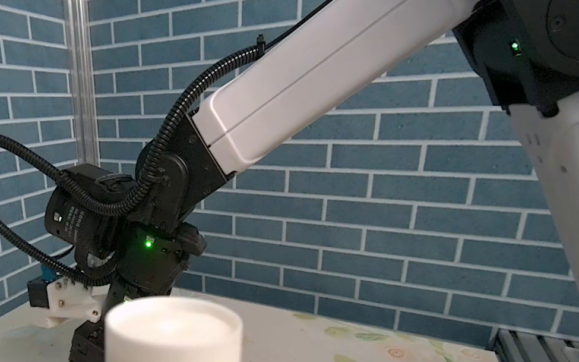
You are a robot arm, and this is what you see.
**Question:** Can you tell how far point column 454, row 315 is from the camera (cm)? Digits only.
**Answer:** 69.4

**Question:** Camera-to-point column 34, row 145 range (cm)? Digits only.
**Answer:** 63.0

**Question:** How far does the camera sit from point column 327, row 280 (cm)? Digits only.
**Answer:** 72.0

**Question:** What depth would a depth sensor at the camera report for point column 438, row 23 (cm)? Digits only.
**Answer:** 28.9

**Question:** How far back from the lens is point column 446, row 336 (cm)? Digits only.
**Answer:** 70.1

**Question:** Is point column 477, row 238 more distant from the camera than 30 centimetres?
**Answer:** Yes

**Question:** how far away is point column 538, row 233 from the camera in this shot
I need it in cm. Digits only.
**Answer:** 66.0

